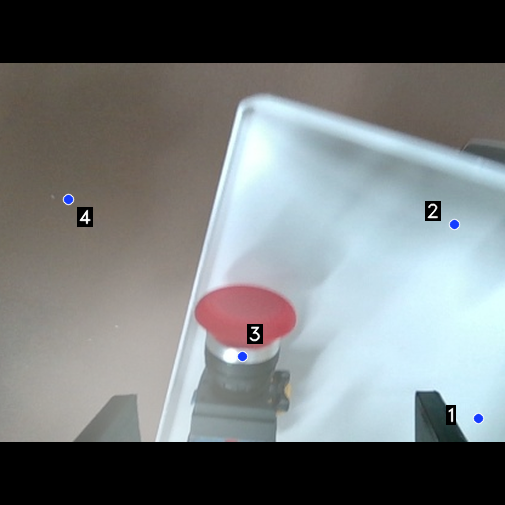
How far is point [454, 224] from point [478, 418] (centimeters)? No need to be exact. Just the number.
10
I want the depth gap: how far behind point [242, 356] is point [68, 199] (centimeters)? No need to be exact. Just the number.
16
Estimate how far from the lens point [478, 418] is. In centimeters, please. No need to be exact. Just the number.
21
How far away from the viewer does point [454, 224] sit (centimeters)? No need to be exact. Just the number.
18
